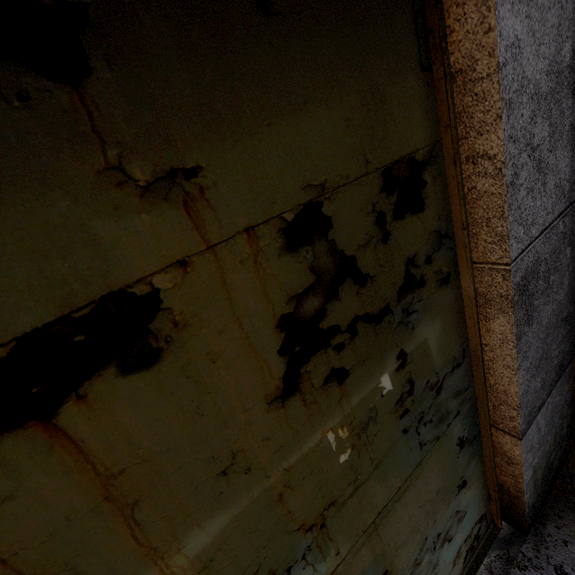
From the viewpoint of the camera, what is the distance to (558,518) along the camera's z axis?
241 centimetres

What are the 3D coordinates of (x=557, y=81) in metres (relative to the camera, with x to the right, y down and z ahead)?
(1.37, -1.04, 1.46)

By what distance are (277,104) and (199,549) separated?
4.85 ft

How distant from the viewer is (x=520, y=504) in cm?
224

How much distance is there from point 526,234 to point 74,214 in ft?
6.43

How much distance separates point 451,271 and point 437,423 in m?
0.92

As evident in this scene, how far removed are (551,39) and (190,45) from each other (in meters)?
1.71

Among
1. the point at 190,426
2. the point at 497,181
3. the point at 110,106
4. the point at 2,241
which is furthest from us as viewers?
the point at 497,181

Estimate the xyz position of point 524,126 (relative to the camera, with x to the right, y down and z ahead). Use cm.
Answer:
(110, -75, 133)

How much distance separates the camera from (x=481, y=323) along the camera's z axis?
5.77 feet

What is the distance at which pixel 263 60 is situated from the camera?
853 millimetres

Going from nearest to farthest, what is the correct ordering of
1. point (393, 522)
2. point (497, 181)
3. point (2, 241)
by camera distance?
point (2, 241) → point (497, 181) → point (393, 522)

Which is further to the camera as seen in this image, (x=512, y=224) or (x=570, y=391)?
(x=570, y=391)

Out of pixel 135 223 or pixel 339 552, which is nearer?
pixel 135 223

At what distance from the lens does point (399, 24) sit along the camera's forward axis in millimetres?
1120

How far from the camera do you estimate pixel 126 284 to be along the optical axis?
2.43ft

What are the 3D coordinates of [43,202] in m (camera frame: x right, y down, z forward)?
(-0.54, -0.19, 0.63)

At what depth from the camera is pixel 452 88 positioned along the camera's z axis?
4.11 feet

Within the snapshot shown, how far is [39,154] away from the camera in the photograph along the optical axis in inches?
24.4

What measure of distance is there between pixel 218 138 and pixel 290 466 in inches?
47.0

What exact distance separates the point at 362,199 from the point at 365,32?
0.58m

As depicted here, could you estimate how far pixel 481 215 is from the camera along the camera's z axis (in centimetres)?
146

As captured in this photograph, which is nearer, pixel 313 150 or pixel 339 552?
pixel 313 150
